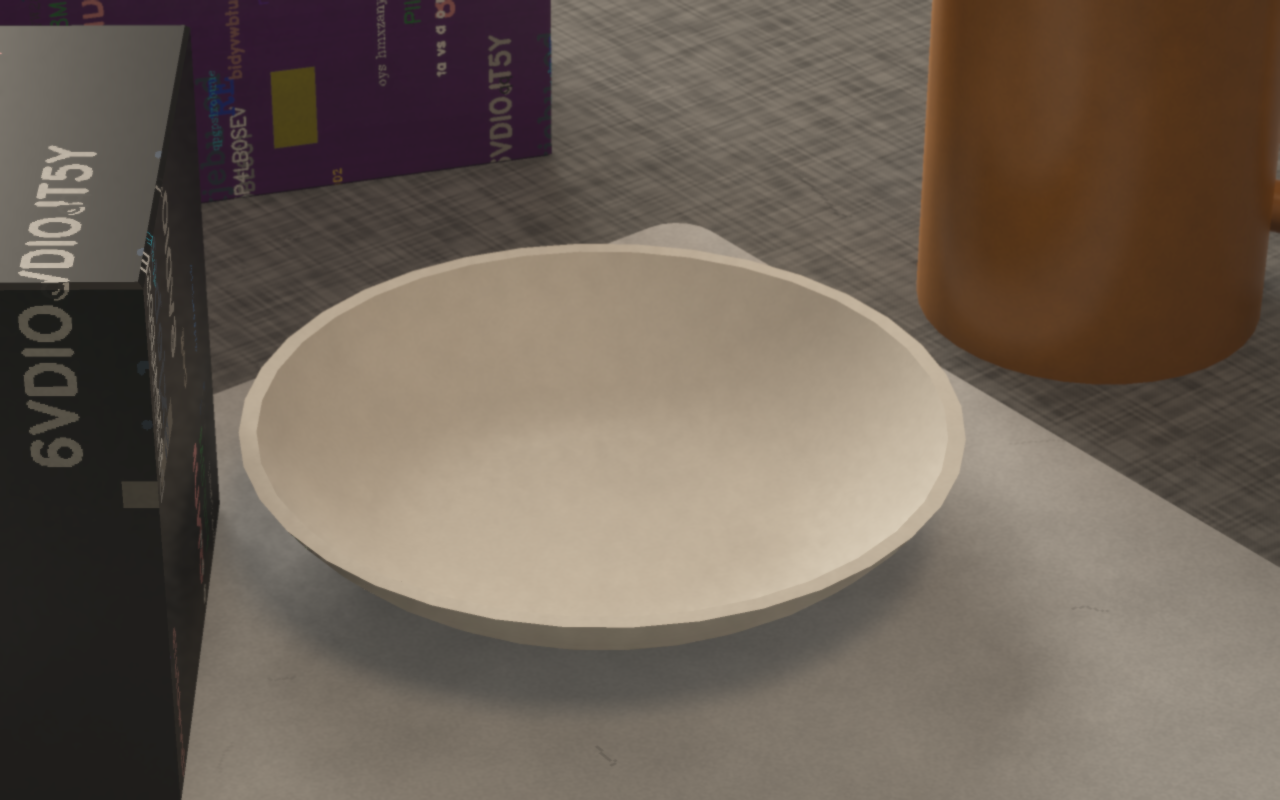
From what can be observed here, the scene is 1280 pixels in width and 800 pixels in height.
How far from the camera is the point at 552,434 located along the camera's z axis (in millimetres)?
651

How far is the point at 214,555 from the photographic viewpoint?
0.624 m

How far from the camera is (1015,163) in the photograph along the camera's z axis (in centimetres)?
65.8

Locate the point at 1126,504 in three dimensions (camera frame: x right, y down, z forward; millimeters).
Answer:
(86, 19, 640)

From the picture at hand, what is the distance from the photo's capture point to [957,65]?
661 millimetres

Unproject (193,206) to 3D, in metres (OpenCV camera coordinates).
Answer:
(-0.073, -0.032, 0.592)

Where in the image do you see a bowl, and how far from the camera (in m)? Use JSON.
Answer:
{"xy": [602, 443], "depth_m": 0.649}

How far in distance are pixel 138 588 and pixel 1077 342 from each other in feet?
0.679

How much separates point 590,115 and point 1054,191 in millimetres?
142

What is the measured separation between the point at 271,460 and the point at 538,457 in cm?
5.5

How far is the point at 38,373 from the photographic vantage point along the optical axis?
0.522 m

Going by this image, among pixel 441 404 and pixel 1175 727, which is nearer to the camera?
pixel 1175 727

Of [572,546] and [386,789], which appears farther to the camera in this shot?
[572,546]

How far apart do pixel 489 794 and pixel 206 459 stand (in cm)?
8.4

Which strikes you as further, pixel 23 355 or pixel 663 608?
pixel 663 608

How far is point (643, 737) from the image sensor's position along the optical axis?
581 mm

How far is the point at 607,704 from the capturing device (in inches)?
23.16

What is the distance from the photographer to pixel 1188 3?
636mm
